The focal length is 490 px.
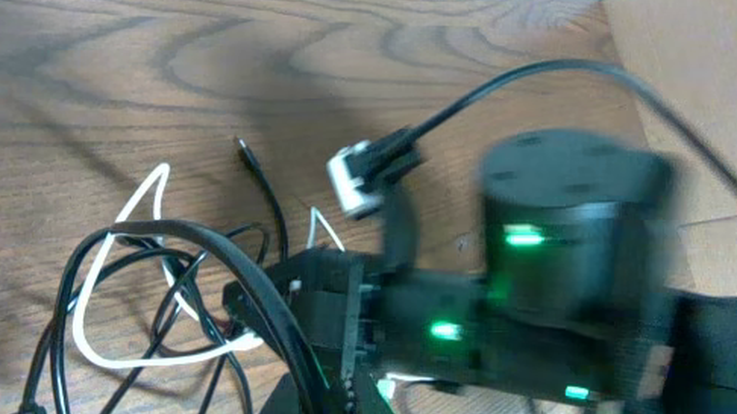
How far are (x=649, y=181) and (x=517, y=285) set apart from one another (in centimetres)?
5.8

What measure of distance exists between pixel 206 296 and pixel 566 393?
23.9 cm

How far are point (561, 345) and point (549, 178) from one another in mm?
68

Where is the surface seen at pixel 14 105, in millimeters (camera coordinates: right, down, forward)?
(-222, -64, 292)

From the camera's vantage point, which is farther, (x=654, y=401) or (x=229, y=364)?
(x=229, y=364)

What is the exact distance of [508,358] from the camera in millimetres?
215

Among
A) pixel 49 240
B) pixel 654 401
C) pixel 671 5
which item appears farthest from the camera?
pixel 671 5

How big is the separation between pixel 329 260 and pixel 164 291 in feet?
0.483

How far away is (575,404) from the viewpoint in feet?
0.690

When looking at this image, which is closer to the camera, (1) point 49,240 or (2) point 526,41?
(1) point 49,240

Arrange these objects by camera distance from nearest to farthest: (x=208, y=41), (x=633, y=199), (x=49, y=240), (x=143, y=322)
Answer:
(x=633, y=199)
(x=49, y=240)
(x=143, y=322)
(x=208, y=41)

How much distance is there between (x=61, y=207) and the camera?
29.6cm

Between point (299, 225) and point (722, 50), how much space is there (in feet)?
2.410

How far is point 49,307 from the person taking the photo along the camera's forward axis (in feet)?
0.915

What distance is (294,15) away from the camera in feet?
1.485

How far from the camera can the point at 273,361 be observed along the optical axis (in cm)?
36.2

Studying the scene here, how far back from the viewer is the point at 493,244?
18.9 cm

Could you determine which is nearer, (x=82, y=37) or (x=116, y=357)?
(x=116, y=357)

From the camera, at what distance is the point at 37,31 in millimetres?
310

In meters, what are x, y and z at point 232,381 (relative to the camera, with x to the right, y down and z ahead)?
(-0.097, 0.124, 0.339)

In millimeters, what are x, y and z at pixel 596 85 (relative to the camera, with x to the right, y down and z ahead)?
(352, -188, 803)

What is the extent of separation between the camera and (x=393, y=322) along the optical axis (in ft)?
0.783

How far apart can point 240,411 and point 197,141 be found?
0.200 m
